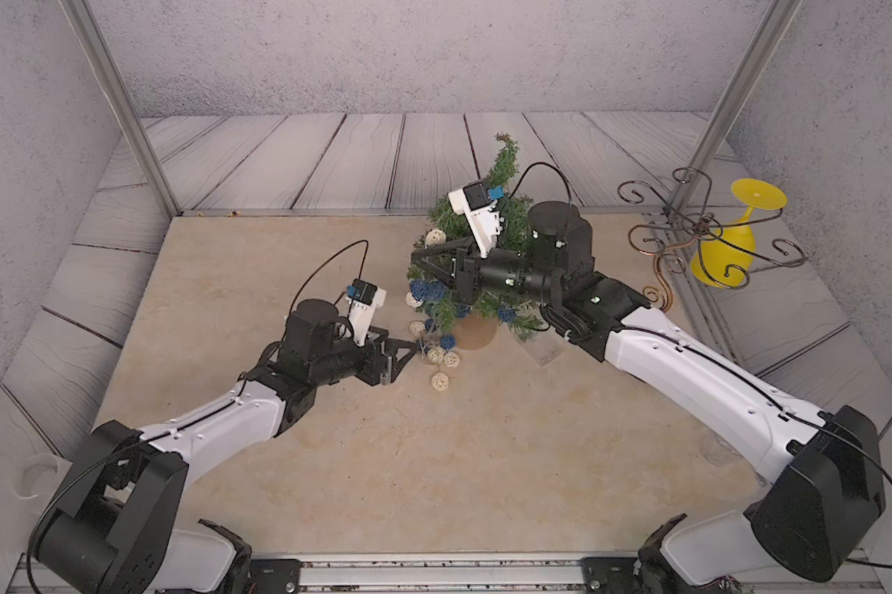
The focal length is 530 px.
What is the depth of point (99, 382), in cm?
97.5
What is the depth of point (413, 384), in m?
0.954
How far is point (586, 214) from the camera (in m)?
1.248
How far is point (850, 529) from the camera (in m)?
0.436
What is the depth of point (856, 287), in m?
0.784
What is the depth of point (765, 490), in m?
0.522
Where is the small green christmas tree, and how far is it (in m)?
(475, 325), 0.974 m
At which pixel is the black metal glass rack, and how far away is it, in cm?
(683, 210), 124.2 cm
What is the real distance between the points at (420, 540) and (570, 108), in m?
0.842
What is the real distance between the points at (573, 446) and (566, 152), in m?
0.617
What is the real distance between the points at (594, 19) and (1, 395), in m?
1.105
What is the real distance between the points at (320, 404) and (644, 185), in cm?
64.9
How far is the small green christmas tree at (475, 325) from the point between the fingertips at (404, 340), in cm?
18.1
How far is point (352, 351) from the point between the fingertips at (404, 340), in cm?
12.0
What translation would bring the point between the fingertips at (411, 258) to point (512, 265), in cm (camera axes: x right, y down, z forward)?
12.0, 0.7, -7.4
